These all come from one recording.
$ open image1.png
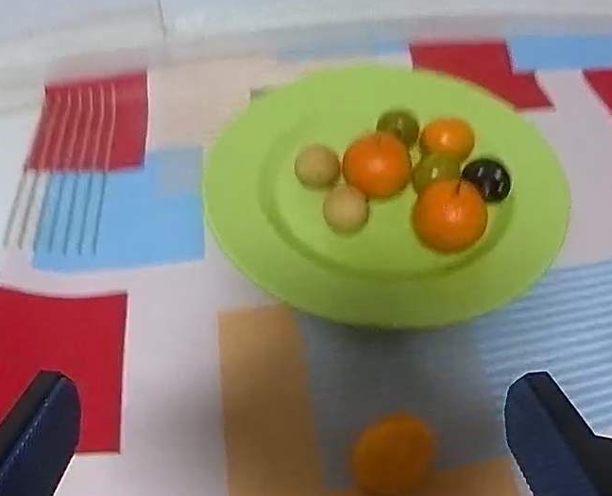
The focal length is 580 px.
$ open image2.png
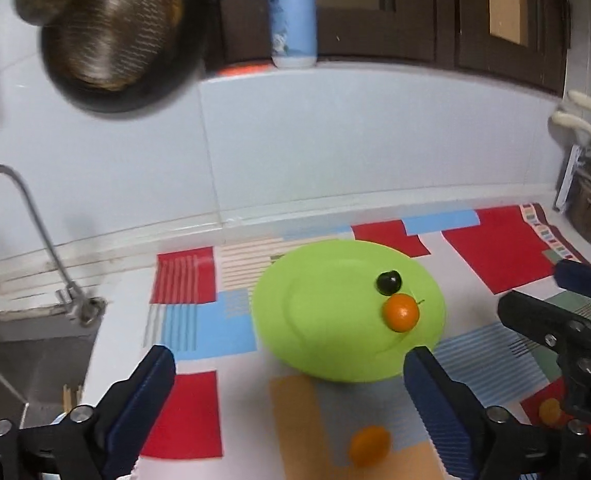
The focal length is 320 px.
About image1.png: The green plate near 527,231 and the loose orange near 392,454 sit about 6.2 inches from each other.
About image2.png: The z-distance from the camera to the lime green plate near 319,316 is 13.5 inches.
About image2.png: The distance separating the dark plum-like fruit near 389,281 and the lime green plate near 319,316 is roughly 3.6 inches.
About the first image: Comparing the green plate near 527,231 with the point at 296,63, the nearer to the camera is the green plate near 527,231.
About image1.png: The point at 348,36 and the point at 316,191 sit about 6.1 inches from each other.
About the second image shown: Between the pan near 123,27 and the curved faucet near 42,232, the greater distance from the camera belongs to the curved faucet.
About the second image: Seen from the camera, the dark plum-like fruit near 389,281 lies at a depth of 14.0 inches.
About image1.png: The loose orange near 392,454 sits 8.7 inches from the camera.
